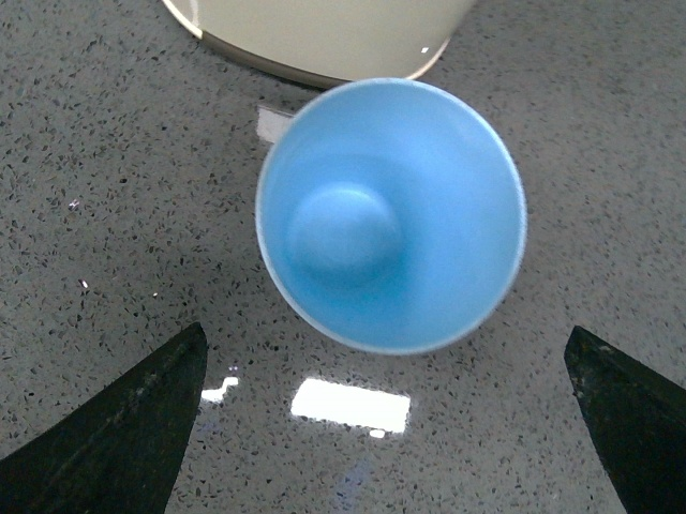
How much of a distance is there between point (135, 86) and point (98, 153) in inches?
1.35

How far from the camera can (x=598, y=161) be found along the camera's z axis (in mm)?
230

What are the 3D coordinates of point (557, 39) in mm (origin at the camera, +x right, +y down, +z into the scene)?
(118, -123, 232)

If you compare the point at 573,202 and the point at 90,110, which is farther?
the point at 573,202

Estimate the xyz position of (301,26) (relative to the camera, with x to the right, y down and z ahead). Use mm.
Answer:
(-14, -84, 150)

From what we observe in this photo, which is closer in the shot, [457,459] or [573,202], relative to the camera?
[457,459]

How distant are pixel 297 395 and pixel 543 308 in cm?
12.9

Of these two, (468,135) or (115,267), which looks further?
(115,267)

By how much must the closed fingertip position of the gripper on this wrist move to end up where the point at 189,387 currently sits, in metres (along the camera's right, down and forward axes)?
(-0.043, 0.008, -0.011)

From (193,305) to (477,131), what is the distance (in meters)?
0.132

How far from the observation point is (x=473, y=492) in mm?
202

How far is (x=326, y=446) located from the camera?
0.191 metres

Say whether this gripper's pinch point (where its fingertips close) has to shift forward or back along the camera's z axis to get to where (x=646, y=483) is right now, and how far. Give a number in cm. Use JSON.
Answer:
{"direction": "back", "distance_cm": 2.4}

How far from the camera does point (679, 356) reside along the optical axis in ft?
0.746

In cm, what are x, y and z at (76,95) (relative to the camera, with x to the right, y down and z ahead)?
(-11.4, -7.2, 18.1)

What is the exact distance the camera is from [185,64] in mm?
191

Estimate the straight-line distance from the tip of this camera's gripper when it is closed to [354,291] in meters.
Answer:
0.093

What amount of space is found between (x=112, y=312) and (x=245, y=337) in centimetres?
5.6

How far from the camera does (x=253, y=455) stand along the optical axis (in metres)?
0.185

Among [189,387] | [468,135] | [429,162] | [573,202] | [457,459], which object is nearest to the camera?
[189,387]

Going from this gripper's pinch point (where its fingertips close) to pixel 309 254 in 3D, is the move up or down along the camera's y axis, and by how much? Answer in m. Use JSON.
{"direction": "up", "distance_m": 0.022}

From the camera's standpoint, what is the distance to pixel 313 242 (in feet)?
0.638

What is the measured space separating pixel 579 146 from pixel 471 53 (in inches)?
3.01

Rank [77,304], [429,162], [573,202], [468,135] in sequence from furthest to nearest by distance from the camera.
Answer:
1. [573,202]
2. [77,304]
3. [429,162]
4. [468,135]

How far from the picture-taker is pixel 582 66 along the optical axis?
23.3 cm

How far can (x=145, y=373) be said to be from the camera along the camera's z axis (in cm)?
8.0
